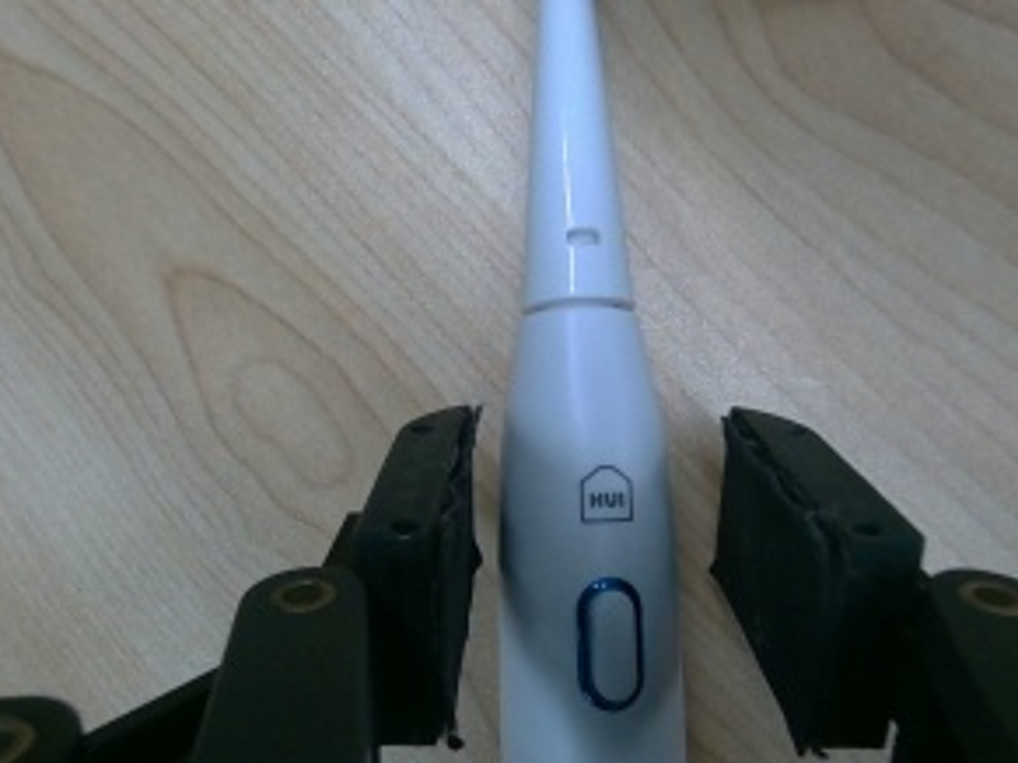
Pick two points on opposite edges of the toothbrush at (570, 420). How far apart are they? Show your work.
True size ≈ 1.7 cm
Opposite edges: (510, 423), (660, 417)
Size in pixels = √((660 - 510)² + (423 - 417)²) = 150 px
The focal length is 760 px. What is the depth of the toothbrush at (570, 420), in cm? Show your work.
Distance from the camera = focal length · true size / size in pixels = 760 · 1.7 / 150 = 8.6 cm
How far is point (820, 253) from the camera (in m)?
0.116
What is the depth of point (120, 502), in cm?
12.4
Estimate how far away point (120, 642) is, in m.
0.123
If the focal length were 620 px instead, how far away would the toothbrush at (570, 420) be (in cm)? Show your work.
Distance from the camera = focal length · true size / size in pixels = 620 · 1.7 / 150 = 7.0 cm
